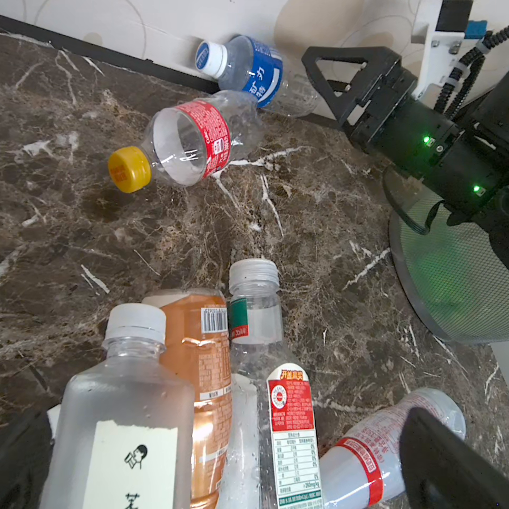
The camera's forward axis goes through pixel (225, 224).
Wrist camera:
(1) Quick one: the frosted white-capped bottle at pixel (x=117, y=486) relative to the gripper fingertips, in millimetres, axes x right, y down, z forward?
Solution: [-39, 38, 37]
